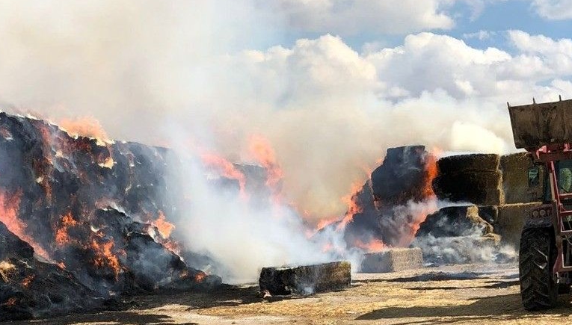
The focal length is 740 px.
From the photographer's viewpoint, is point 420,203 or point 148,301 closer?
point 148,301

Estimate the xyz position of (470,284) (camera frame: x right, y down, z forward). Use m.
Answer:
(4.72, 3.12, 18.87)

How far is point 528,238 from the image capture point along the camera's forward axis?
12360 mm

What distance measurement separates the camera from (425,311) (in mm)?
13452

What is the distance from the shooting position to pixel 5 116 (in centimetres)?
2088

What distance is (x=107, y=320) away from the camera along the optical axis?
14.6 meters

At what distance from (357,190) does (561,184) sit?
23559mm

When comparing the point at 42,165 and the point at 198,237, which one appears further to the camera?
the point at 198,237

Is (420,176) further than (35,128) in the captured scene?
Yes

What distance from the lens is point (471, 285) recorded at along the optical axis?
1843 centimetres

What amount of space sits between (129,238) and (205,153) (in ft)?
42.0

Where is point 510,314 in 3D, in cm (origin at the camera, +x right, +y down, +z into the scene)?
(369, 250, 1213)

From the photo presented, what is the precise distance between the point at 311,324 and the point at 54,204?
1191 centimetres

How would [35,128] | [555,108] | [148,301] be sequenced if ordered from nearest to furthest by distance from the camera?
[555,108] → [148,301] → [35,128]

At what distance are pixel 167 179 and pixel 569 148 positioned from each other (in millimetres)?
21324

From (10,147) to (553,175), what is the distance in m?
14.9

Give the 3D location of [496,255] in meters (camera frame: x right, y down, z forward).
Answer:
(8.05, 3.56, 28.31)

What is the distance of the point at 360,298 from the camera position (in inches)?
665

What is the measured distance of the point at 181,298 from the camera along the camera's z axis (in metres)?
18.8

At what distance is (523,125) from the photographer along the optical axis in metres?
11.9

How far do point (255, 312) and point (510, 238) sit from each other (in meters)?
17.0

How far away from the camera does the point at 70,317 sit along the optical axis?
15229 millimetres

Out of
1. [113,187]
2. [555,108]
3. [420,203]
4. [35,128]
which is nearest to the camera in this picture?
[555,108]
